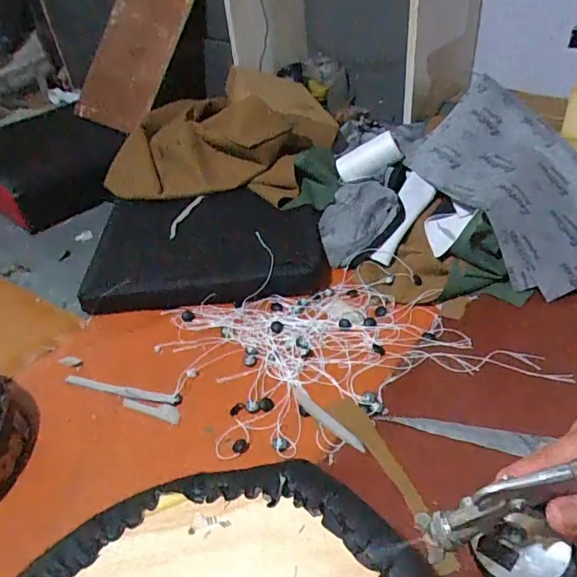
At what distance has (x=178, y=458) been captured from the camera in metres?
0.610

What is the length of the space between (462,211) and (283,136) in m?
0.375

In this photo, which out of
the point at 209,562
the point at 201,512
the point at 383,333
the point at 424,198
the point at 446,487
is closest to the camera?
the point at 209,562

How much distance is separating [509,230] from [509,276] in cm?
7.4

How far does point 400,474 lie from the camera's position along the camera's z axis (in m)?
0.579

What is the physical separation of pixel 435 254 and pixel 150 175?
634 millimetres

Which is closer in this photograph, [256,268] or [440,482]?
[440,482]

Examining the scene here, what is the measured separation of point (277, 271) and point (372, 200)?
228mm

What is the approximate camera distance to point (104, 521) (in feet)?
1.573

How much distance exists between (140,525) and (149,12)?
1.243 metres

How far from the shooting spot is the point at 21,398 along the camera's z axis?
696 millimetres

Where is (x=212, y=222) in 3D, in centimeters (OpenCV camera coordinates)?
(-14.6, -12.7, 92.6)

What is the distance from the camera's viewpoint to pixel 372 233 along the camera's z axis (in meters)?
0.887

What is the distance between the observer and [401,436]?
613mm

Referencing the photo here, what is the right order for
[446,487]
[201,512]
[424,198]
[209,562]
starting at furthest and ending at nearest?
[424,198]
[446,487]
[201,512]
[209,562]

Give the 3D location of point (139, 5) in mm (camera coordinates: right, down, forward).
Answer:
(-387, -735, 1251)

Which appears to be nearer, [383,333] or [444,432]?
[444,432]

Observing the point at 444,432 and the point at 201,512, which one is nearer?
the point at 201,512

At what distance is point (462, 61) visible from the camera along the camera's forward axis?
1032mm

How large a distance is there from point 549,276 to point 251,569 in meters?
0.625

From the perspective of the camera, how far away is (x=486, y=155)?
2.818 ft

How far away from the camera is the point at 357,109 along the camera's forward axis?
4.483 ft

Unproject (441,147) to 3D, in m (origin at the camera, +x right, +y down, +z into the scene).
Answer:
(0.284, -0.261, 0.892)
